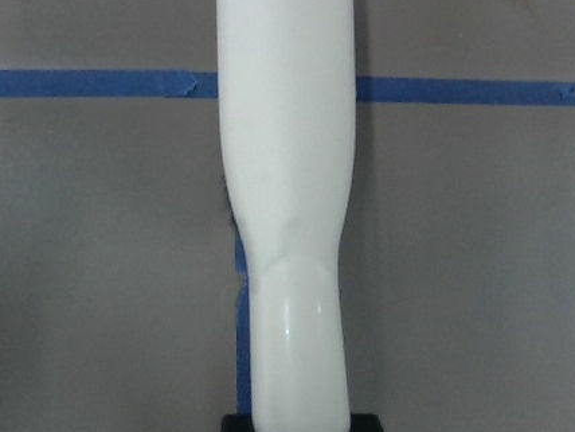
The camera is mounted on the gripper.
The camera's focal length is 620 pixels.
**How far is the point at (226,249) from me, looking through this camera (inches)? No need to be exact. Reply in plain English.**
About 9 inches from the camera.

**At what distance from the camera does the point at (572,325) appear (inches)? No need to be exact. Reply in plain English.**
Depth: 10 inches.

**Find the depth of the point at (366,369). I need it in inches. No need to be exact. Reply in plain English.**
Its depth is about 10 inches.

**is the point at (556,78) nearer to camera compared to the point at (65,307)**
No.

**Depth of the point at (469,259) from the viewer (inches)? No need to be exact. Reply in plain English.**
About 10 inches from the camera.

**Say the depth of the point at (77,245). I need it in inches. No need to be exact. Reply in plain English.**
The depth is 9 inches.

